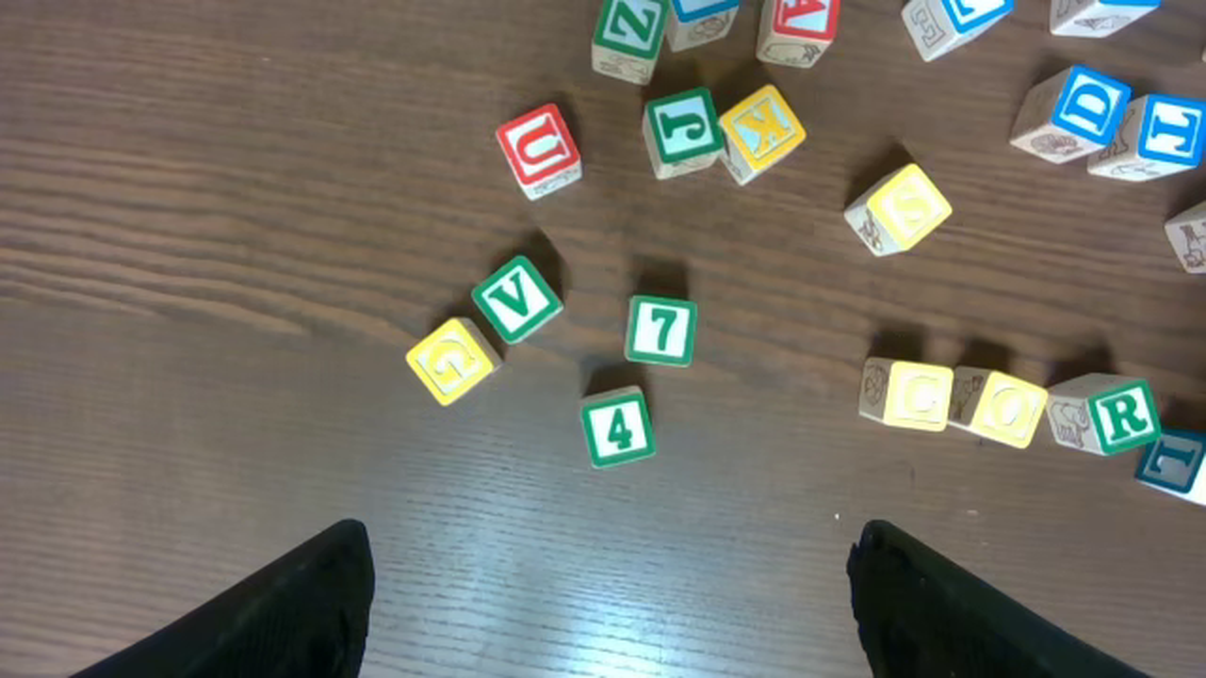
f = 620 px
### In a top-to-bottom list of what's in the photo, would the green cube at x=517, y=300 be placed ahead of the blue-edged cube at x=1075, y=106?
no

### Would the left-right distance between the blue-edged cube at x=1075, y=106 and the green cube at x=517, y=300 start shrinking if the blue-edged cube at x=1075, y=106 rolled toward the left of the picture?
yes

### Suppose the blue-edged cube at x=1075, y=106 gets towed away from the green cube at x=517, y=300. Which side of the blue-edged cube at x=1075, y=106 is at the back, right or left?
left

